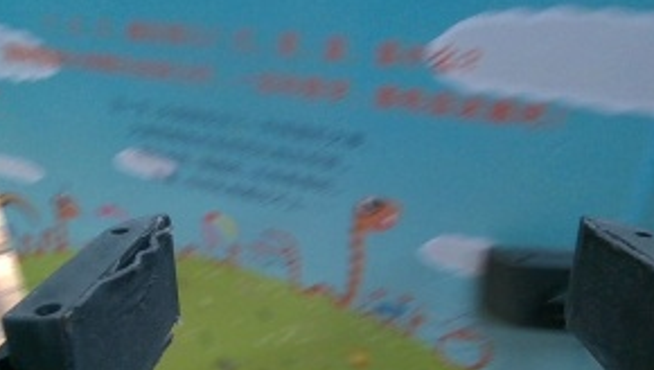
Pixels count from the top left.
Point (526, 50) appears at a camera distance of 12.6 centimetres.
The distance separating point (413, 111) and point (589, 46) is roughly 4.6 centimetres.
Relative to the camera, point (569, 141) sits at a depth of 13.0 centimetres.
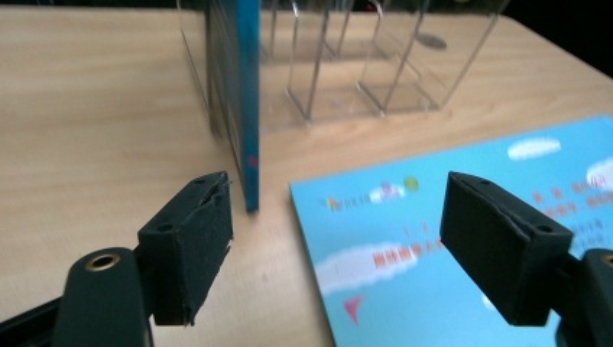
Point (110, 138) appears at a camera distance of 22.7 centimetres.
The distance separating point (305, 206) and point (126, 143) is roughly 13.9 centimetres.
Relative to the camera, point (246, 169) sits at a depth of 16.6 centimetres.
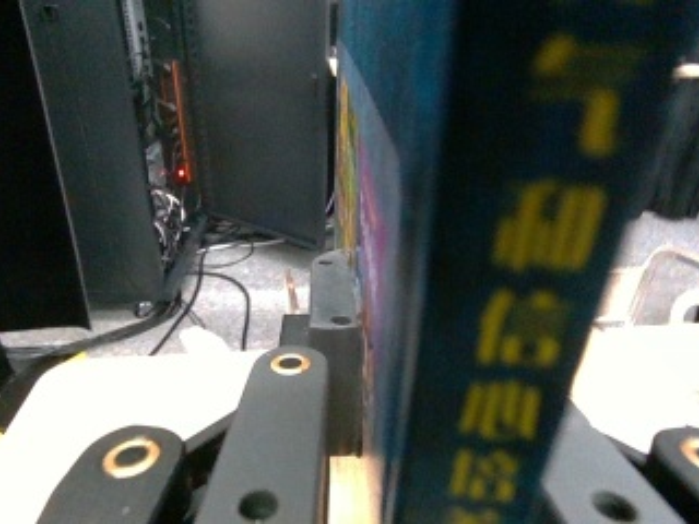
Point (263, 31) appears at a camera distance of 143.7 centimetres.
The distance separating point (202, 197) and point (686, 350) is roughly 177.3 centimetres.
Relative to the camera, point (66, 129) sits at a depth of 117.5 centimetres.
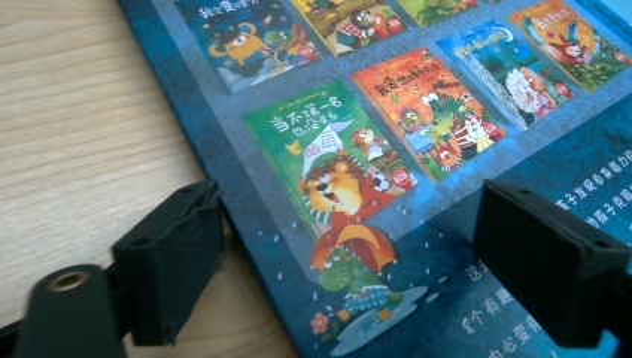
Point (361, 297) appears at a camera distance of 9.0 centimetres.
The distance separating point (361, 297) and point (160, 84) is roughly 11.7 centimetres.
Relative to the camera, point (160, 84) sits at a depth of 13.6 centimetres.
